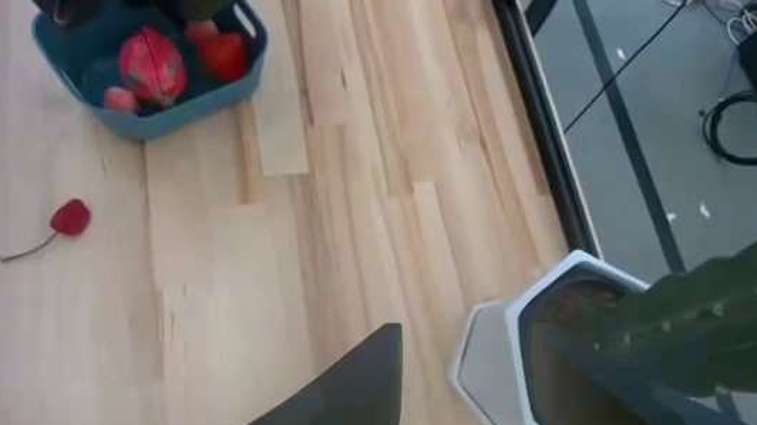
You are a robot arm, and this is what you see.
Pushing the red dragon fruit at x=151, y=61 from its left side in the image, would it travel toward the edge or the middle of the photo? -> the middle
Is 'go right' good advice for getting the gripper to the red dragon fruit at x=151, y=61, judging by the camera view? -> no
